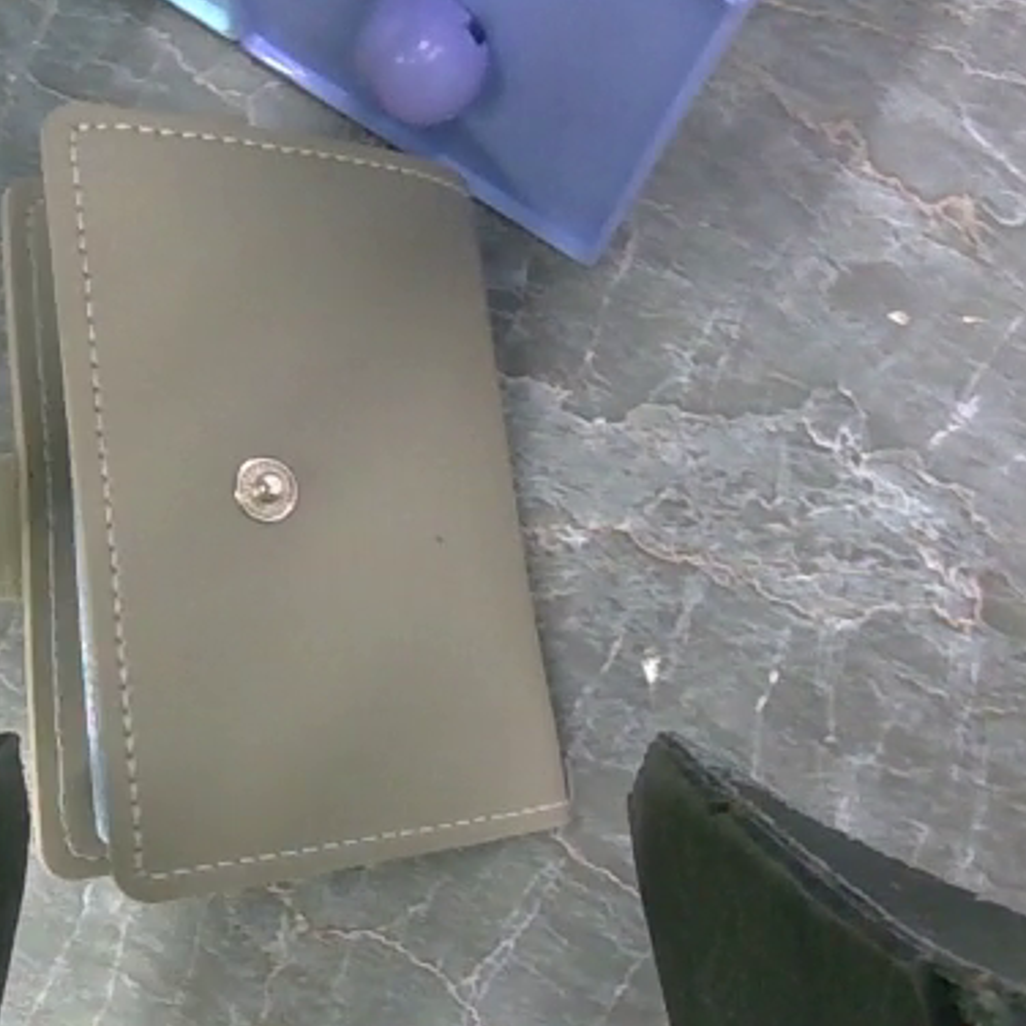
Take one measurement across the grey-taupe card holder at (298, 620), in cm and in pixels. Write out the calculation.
Real size ≈ 10.5 cm
Edge pixels: (96, 106), (223, 890)
Size in the image = √((223 − 96)² + (890 − 106)²) = 794 px
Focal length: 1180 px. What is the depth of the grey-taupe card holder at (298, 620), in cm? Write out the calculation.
Distance = focal length × real size ÷ size in the image = 1180 × 10.5 ÷ 794 = 15.6 cm
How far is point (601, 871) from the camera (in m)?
0.19
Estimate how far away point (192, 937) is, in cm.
19.0
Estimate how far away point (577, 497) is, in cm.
19.8
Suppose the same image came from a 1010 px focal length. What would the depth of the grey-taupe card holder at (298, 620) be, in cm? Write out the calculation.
Distance = focal length × real size ÷ size in the image = 1010 × 10.5 ÷ 794 = 13.4 cm
